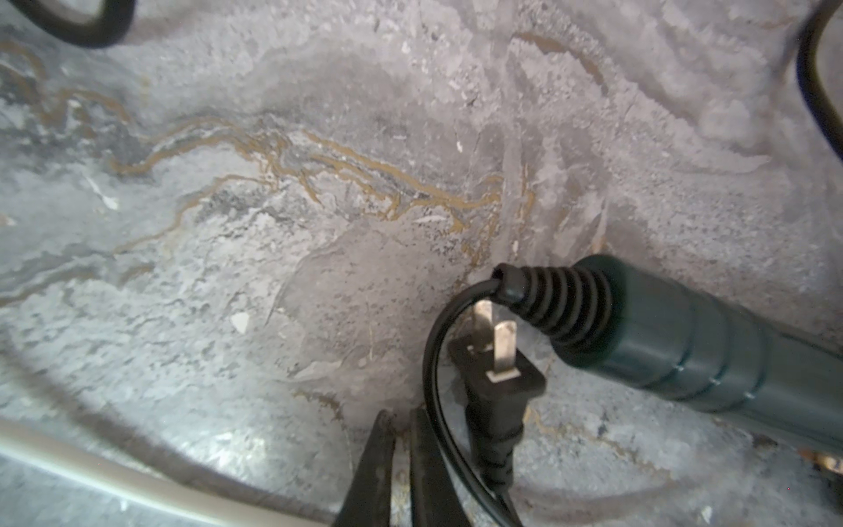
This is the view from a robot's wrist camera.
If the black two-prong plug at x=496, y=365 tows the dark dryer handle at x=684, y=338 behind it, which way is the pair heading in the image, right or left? left
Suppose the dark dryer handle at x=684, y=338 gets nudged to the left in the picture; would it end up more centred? yes
